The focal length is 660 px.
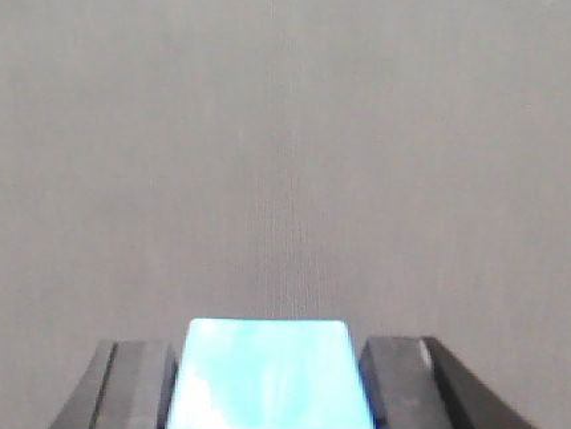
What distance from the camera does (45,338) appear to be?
0.374 m

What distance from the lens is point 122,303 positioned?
0.389 metres

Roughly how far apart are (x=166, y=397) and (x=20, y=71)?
50.5 centimetres

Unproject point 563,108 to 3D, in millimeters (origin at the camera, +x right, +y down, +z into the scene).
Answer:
(212, -81, 512)

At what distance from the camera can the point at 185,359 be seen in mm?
110

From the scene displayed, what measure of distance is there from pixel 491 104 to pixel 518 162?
0.207ft

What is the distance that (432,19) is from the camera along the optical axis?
58.9 centimetres

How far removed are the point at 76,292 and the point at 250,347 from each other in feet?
1.012

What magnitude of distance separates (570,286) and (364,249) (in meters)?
0.124

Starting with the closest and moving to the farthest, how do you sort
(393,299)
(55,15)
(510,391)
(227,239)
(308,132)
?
(510,391), (393,299), (227,239), (308,132), (55,15)

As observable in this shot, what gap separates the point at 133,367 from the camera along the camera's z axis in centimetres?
10.6

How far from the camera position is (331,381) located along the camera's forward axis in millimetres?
104

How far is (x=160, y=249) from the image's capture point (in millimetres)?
416

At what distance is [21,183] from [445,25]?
37.7cm

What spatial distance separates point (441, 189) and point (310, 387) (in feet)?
1.203

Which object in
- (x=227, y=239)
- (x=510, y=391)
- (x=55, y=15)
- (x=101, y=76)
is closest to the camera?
(x=510, y=391)

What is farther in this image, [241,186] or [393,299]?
[241,186]

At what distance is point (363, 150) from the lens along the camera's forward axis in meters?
0.476

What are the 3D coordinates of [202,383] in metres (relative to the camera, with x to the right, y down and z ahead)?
(-0.013, 0.027, 0.103)

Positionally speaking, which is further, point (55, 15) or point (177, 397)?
point (55, 15)

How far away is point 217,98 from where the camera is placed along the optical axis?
51.6cm

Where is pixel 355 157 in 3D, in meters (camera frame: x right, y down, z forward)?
(0.050, -0.041, 0.472)

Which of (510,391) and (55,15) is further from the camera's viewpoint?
(55,15)
